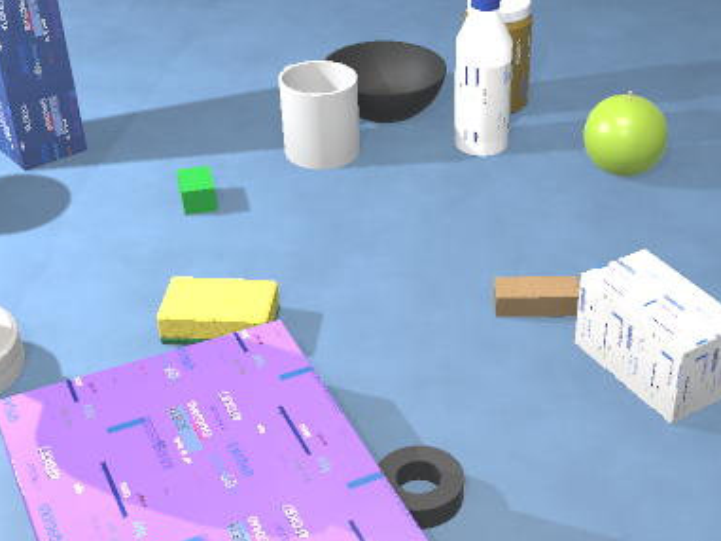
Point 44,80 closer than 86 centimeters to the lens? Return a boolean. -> false
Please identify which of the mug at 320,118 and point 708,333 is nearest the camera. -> point 708,333
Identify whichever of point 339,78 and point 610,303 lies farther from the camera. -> point 339,78
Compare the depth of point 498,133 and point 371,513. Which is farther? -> point 498,133
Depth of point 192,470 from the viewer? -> 79.2 centimeters
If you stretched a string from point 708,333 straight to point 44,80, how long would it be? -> 68.3 centimeters
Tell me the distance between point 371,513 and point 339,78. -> 59.2 centimeters
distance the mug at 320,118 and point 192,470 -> 48.4 centimeters
